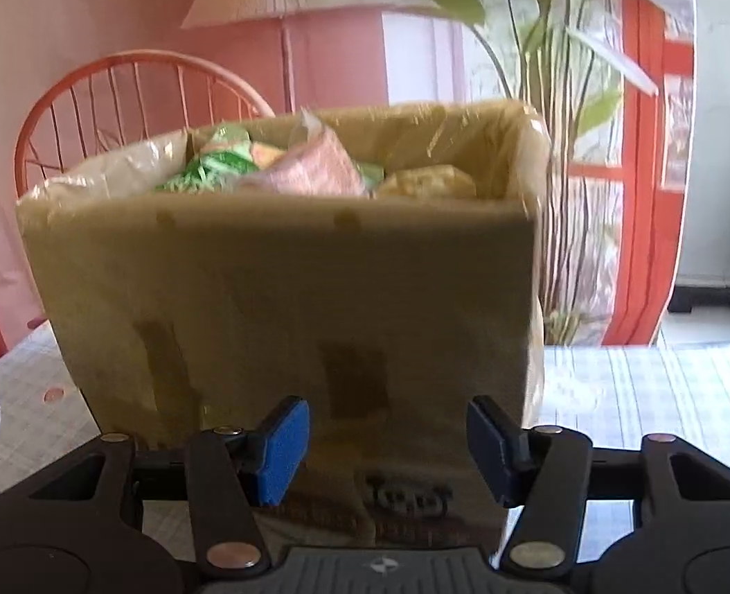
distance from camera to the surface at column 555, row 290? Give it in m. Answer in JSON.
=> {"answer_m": 0.616}
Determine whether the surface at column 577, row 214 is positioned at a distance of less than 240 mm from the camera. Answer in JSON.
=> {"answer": false}
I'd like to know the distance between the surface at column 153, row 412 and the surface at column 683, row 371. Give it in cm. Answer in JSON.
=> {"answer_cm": 41.9}
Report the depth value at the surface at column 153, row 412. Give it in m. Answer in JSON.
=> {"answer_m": 0.296}
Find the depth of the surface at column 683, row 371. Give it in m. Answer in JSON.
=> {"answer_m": 0.387}
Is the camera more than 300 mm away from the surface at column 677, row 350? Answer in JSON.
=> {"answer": true}
